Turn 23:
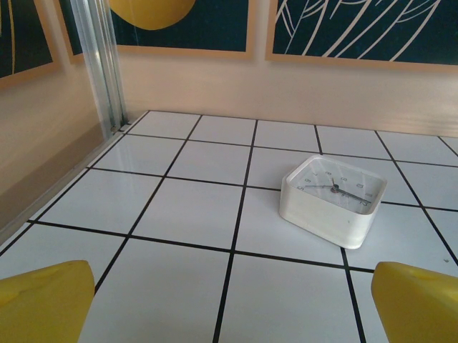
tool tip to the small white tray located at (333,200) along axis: 0.159 m.
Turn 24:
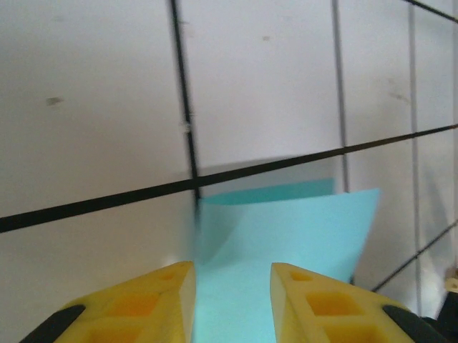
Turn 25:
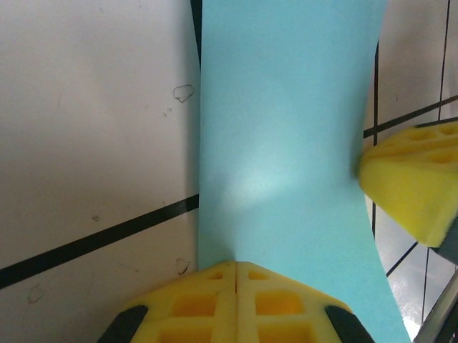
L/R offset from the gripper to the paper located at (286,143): 0.020 m right.
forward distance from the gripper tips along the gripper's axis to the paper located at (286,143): 0.027 m.
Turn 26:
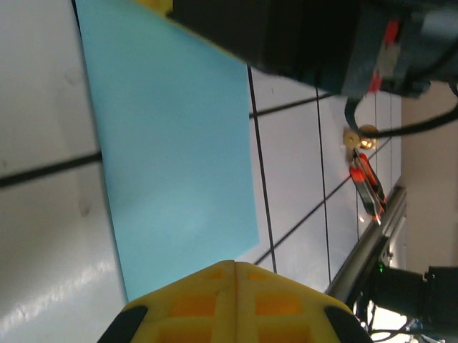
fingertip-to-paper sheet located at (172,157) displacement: 0.029 m left, 0.018 m up and 0.057 m forward.
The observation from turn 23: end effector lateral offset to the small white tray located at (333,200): 0.097 m right.
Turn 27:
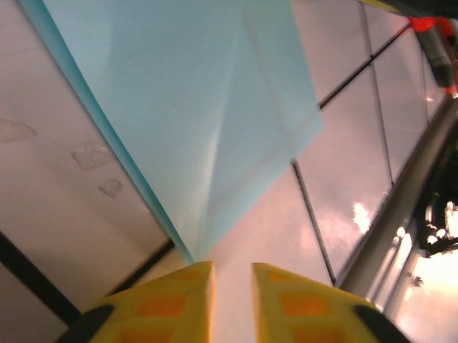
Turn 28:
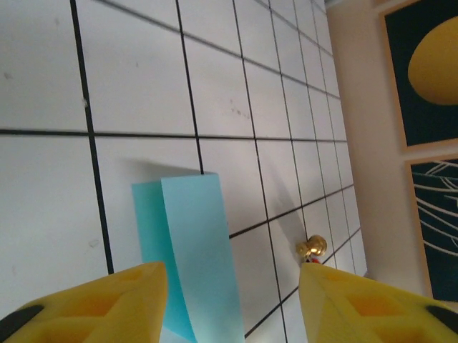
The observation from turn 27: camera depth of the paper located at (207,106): 0.097 m.
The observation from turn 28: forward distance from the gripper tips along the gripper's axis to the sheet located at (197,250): 0.120 m.
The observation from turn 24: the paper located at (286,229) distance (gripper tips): 0.052 m.
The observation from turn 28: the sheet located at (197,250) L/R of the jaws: Left.
